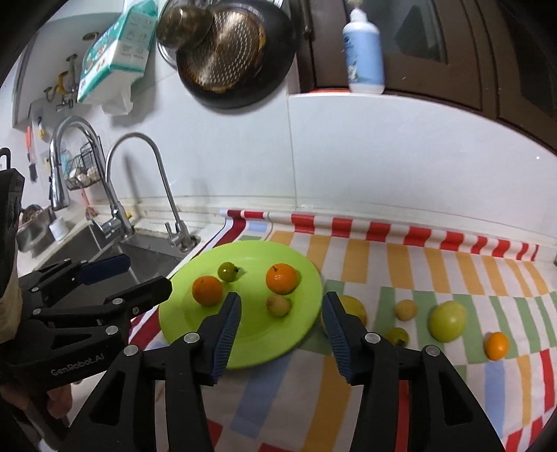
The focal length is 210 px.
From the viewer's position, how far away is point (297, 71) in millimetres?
303

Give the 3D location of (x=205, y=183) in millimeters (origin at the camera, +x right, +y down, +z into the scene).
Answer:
(-169, -125, 446)

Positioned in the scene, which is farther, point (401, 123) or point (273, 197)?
point (273, 197)

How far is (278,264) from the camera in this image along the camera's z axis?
0.273 meters

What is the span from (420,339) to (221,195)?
0.445 metres

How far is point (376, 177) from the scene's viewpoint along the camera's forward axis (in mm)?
322

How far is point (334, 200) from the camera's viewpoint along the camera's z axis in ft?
1.220

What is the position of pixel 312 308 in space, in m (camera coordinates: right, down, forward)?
(0.035, 0.081, 0.238)

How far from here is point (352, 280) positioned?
29.1cm

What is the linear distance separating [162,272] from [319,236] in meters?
0.315

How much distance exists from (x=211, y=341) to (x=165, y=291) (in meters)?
0.074

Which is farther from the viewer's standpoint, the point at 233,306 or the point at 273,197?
the point at 273,197

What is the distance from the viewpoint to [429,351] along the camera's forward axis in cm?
6.2

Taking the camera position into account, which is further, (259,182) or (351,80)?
(259,182)

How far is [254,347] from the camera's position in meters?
0.207

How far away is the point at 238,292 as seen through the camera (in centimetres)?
28.9

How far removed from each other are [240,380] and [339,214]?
11.93 inches
